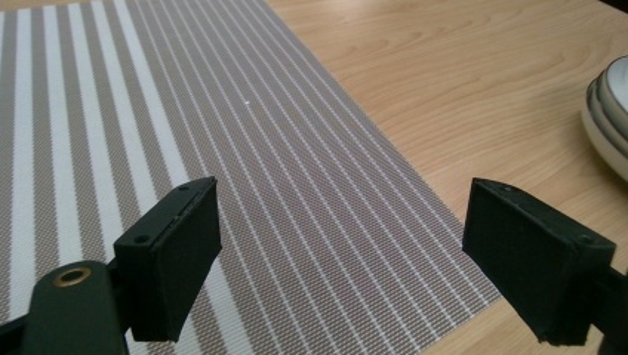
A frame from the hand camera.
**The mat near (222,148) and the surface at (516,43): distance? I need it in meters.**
approx. 0.363 m

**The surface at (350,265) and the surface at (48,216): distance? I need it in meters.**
approx. 0.185 m

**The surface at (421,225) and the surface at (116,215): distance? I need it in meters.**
approx. 0.193 m

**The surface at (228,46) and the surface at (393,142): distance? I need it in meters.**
approx. 0.193 m

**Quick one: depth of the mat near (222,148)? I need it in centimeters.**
approx. 23.8 cm

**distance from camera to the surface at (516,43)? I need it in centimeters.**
approx. 37.7 cm

